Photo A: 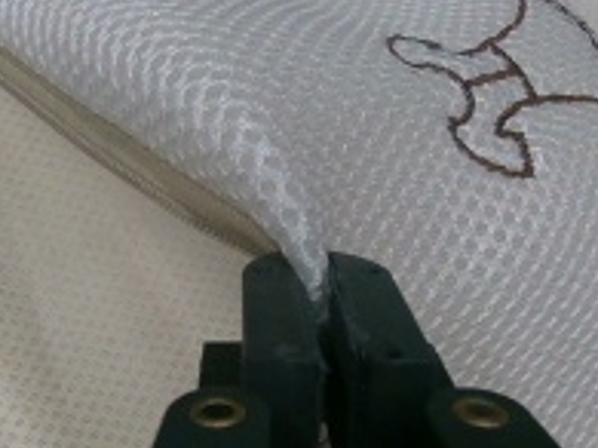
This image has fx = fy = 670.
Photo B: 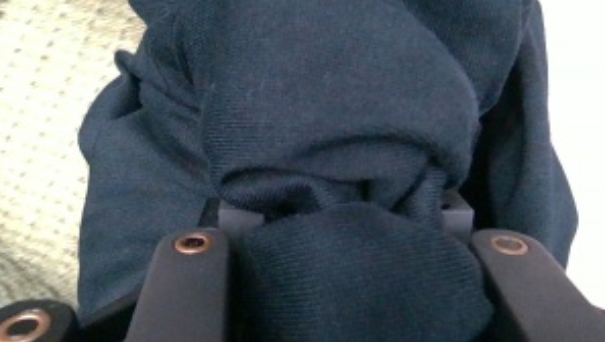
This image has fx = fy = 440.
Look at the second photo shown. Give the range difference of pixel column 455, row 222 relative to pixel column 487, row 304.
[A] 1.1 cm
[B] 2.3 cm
B
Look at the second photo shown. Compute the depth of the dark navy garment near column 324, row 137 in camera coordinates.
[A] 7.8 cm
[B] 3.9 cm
A
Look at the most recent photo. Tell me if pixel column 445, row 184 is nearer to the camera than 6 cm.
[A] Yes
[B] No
B
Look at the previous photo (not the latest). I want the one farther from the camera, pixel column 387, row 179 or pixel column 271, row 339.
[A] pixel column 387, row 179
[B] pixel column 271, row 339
A
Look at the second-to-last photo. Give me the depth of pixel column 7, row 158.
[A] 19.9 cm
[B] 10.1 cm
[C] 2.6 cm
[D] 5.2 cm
A
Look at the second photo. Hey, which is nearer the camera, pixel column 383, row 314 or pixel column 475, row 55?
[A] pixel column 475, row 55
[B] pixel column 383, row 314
B
